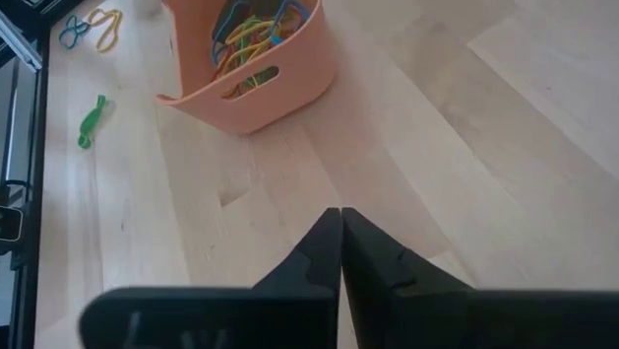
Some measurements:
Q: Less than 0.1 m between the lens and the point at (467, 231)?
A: Nope.
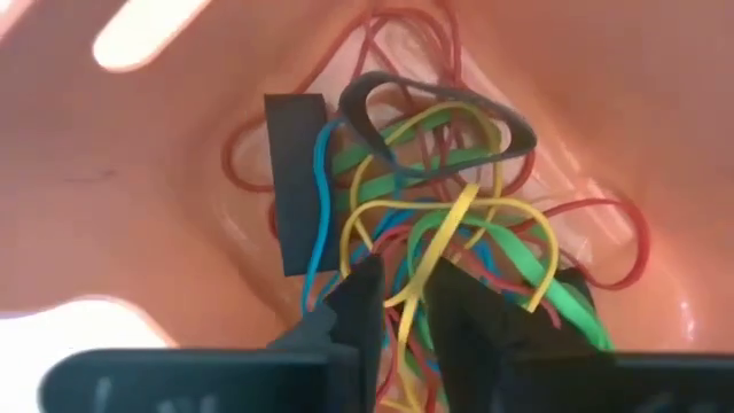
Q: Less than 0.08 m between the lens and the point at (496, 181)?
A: Nope.
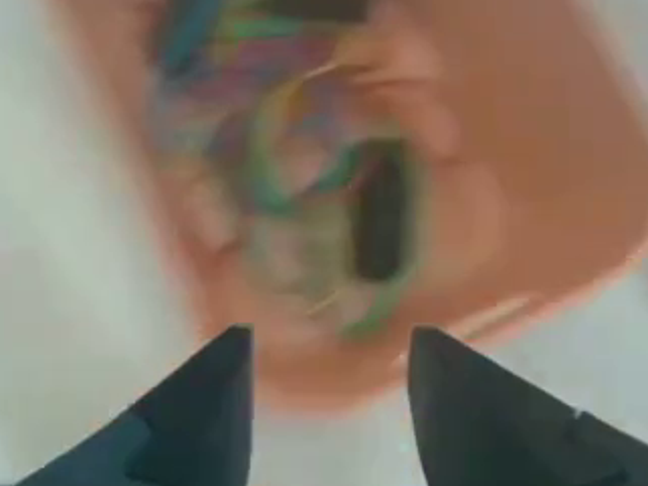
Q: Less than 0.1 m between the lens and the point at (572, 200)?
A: Nope.
